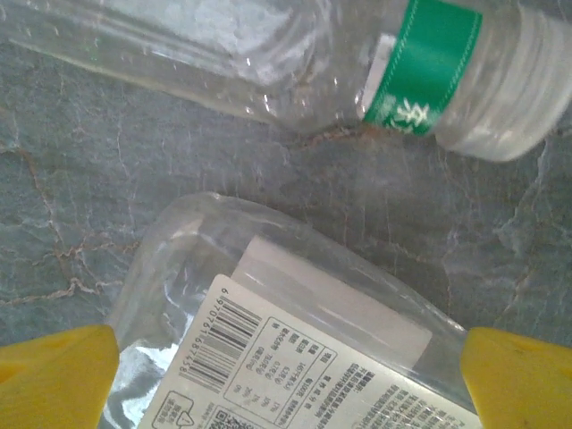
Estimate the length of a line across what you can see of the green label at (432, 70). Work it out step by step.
True size ≈ 1.8 cm
Opposite edges: (391, 54), (459, 81)
Size in the image = √((459 - 391)² + (81 - 54)²) = 73 px
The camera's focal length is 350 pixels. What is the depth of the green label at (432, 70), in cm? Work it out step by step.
Distance = focal length × true size / size in the image = 350 × 1.8 / 73 = 8.6 cm
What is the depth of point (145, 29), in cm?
8.9
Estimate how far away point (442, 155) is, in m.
0.13
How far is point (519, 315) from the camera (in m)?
0.14
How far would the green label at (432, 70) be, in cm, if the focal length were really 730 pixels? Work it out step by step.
Distance = focal length × true size / size in the image = 730 × 1.8 / 73 = 18.0 cm
